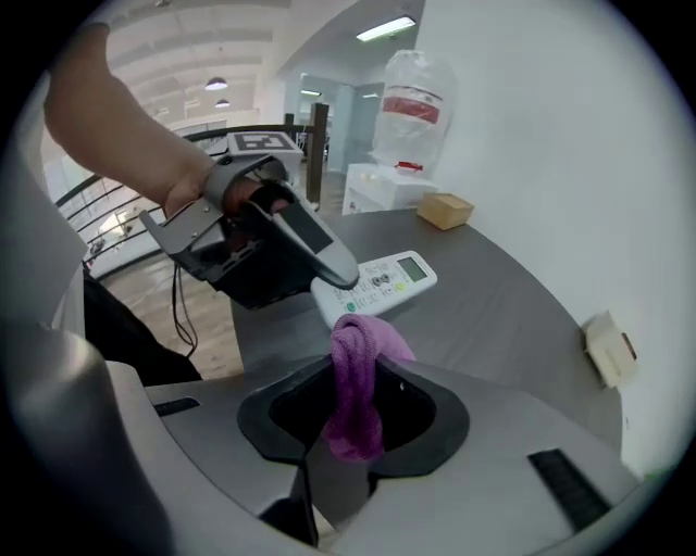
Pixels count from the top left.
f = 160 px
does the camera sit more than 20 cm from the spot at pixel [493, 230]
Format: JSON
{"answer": true}
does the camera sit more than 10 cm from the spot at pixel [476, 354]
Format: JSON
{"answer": true}
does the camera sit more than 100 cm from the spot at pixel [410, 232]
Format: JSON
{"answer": false}
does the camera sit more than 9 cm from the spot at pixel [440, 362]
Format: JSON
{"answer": true}
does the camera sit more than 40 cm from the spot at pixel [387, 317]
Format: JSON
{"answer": false}
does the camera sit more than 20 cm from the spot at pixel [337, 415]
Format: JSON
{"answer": false}
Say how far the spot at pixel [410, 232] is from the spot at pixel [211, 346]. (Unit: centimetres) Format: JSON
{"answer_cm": 109.5}
